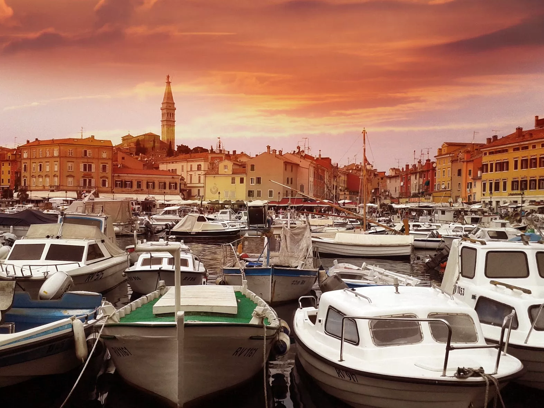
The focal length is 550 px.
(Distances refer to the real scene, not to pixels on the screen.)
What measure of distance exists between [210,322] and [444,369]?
365 cm

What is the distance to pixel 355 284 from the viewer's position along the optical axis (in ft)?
58.0

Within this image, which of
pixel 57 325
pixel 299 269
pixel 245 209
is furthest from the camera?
pixel 245 209

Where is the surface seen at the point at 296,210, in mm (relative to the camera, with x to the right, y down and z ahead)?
(3525, 871, 78373)

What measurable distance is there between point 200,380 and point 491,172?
73128 millimetres

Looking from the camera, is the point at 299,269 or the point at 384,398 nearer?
the point at 384,398

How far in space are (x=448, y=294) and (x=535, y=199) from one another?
63.5m

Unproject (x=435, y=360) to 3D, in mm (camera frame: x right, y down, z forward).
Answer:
(2516, 2417, 8475)

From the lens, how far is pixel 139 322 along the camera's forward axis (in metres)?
9.03

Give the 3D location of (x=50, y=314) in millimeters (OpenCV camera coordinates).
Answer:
(-4741, 2365, 11650)

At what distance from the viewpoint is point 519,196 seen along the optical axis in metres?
69.2

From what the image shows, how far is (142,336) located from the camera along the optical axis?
8.95 m

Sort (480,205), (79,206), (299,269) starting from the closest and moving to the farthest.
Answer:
1. (299,269)
2. (79,206)
3. (480,205)

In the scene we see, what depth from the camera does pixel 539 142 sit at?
67.8 m

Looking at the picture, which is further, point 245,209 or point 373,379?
point 245,209

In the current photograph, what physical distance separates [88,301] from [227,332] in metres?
4.99

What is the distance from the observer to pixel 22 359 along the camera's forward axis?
31.5 feet

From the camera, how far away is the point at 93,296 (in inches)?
501

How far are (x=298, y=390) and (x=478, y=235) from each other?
69.5 feet

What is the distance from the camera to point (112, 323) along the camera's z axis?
30.5 feet

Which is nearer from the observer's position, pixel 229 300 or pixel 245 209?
pixel 229 300

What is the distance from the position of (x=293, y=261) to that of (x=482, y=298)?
9.45 meters

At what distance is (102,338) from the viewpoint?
9520 mm
